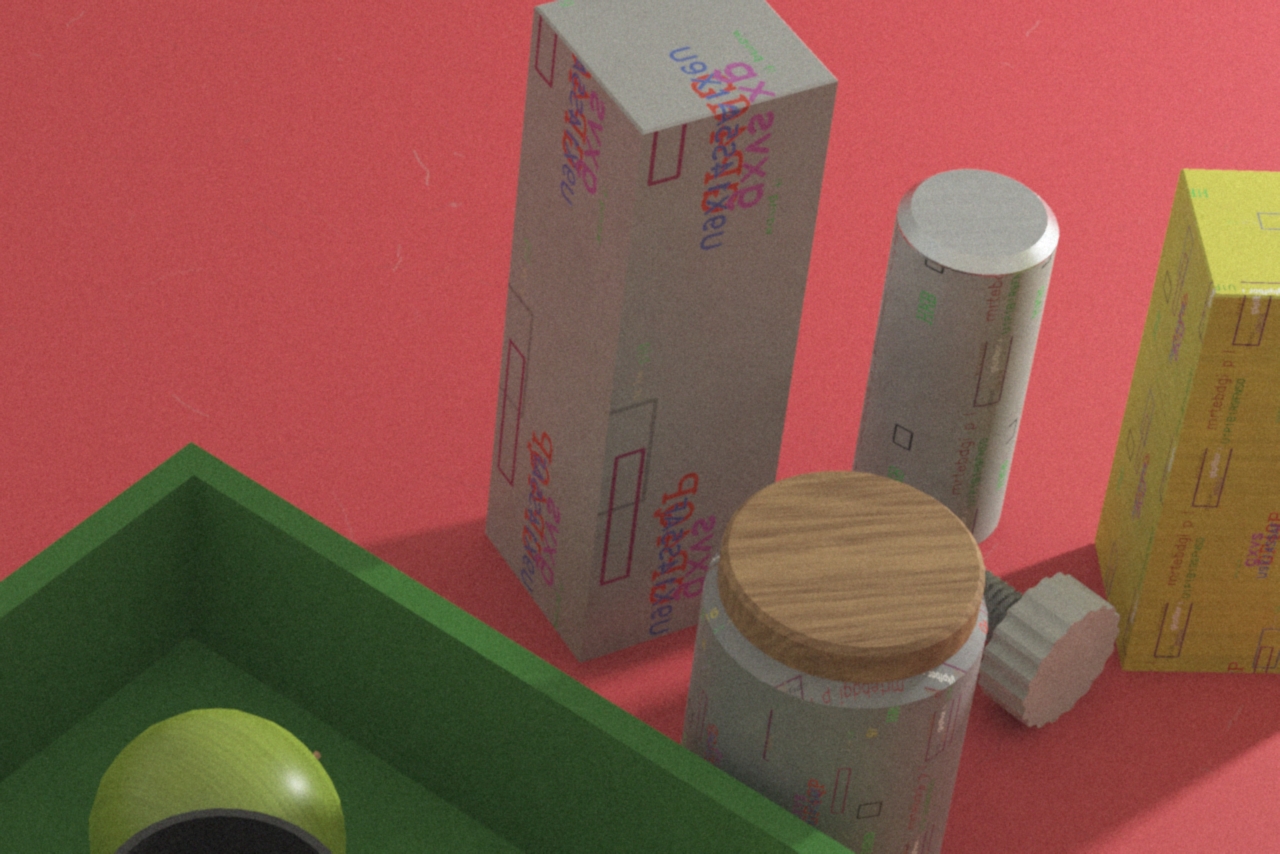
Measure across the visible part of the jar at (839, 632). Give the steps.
Actual size ≈ 10.6 cm
Edge pixels: (800, 818), (873, 474)
Size in pixels = √((873 - 800)² + (818 - 474)²) = 352 px
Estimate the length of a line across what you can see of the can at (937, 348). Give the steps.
Actual size ≈ 5.2 cm
Edge pixels: (875, 335), (1030, 368)
Size in pixels = √((1030 - 875)² + (368 - 335)²) = 158 px
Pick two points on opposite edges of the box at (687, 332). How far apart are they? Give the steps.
Actual size ≈ 9.6 cm
Edge pixels: (505, 316), (796, 343)
Size in pixels = √((796 - 505)² + (343 - 316)²) = 292 px
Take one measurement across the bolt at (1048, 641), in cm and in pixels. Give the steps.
Actual size ≈ 5.1 cm
Edge pixels: (1042, 725), (1054, 575)
Size in pixels = √((1054 - 1042)² + (725 - 575)²) = 150 px
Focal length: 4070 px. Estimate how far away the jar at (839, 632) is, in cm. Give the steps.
Depth = focal length × actual size / size in pixels = 4070 × 10.6 / 352 = 122.6 cm
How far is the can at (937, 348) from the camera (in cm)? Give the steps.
Depth = focal length × actual size / size in pixels = 4070 × 5.2 / 158 = 133.9 cm
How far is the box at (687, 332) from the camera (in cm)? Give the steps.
Depth = focal length × actual size / size in pixels = 4070 × 9.6 / 292 = 133.8 cm
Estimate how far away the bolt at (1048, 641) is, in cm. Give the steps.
Depth = focal length × actual size / size in pixels = 4070 × 5.1 / 150 = 138.4 cm
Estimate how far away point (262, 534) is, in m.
1.275
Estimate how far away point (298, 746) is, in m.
1.207
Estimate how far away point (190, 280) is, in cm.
146.6
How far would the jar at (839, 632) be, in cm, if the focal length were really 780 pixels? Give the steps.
Depth = focal length × actual size / size in pixels = 780 × 10.6 / 352 = 23.5 cm
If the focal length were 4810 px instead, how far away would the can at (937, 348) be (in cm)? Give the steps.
Depth = focal length × actual size / size in pixels = 4810 × 5.2 / 158 = 158.3 cm
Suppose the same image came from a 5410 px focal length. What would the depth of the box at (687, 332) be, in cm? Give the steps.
Depth = focal length × actual size / size in pixels = 5410 × 9.6 / 292 = 177.9 cm
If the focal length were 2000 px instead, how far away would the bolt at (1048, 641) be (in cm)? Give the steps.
Depth = focal length × actual size / size in pixels = 2000 × 5.1 / 150 = 68.0 cm
